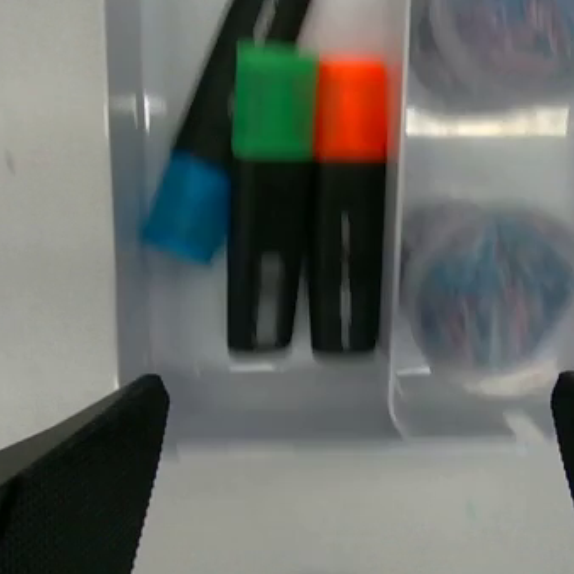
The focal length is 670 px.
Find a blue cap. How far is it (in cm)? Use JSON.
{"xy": [189, 218], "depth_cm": 22.0}
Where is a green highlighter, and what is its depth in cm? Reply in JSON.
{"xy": [275, 75], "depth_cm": 20.3}
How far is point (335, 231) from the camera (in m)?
0.227
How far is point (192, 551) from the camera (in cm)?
26.6
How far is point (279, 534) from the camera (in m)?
0.269
